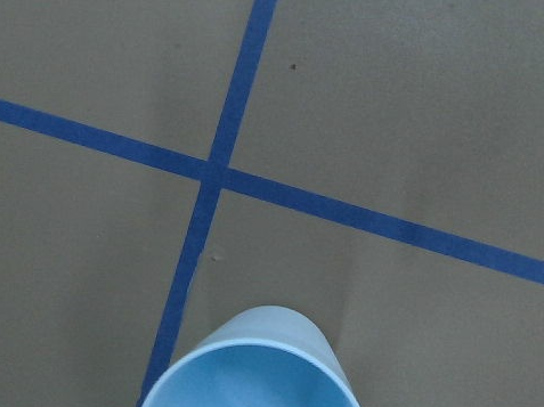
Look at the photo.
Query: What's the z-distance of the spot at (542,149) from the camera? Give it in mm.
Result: 232 mm
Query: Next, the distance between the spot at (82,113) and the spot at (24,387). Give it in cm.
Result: 13.9 cm
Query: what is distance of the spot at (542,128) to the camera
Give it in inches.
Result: 9.1 in
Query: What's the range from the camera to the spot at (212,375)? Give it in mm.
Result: 244 mm
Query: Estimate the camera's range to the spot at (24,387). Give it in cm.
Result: 26.1 cm
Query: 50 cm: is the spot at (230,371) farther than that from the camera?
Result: no
